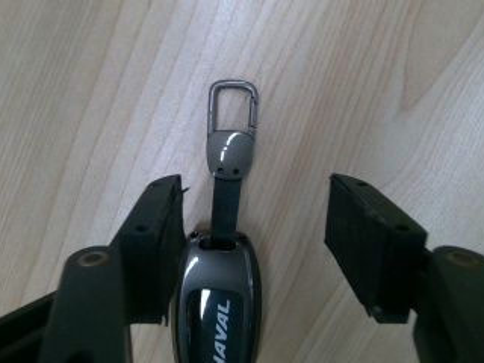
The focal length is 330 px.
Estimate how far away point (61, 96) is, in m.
0.148
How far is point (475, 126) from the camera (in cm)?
13.9
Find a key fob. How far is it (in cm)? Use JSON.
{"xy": [217, 304], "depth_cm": 14.2}
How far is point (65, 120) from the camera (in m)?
0.149
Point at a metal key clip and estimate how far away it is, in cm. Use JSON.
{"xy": [230, 144], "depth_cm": 13.9}
